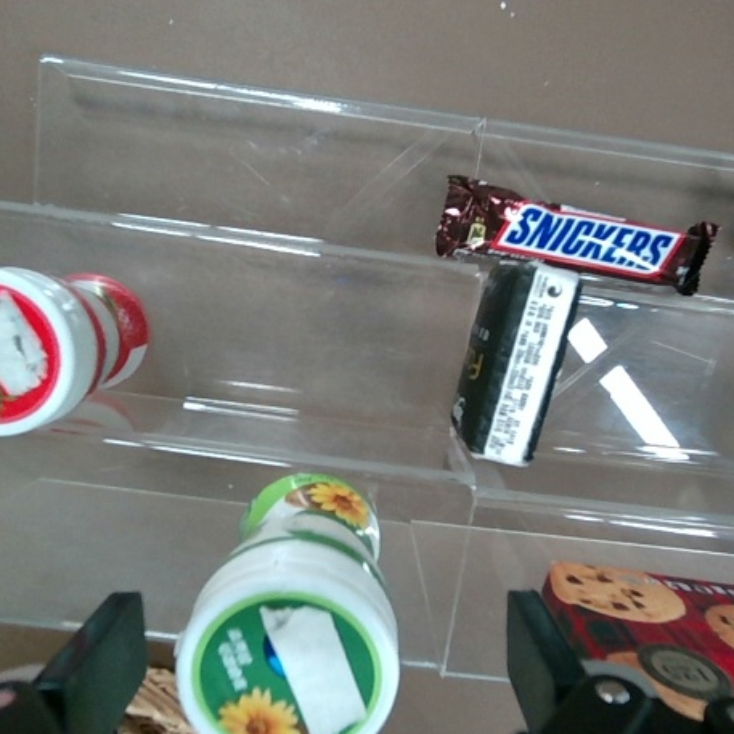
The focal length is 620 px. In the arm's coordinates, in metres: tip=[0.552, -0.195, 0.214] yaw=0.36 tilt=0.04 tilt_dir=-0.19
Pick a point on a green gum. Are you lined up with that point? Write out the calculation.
Green gum: at (291, 656)
Spot straight below the gripper: (328, 598)
Gap right in the image ≈ -0.009 m
Gap up in the image ≈ -0.009 m
Image right, in the arm's axes = (cos(yaw), sin(yaw)) = (cos(0.36), sin(0.36)) = (0.936, 0.352)
Image up, in the arm's axes = (-sin(yaw), cos(yaw)) = (-0.352, 0.936)
Move = gap right × image right + gap up × image up = -0.009 × (0.936, 0.352) + (-0.009) × (-0.352, 0.936) = (-0.005, -0.012) m
Target = tip + move = (0.552, -0.195) + (-0.005, -0.012) = (0.547, -0.207) m
Distance to move = √((-0.005)² + (-0.012)²) = 0.013 m
Lined up (within 0.02 m)? 0.013 < 0.02, so yes
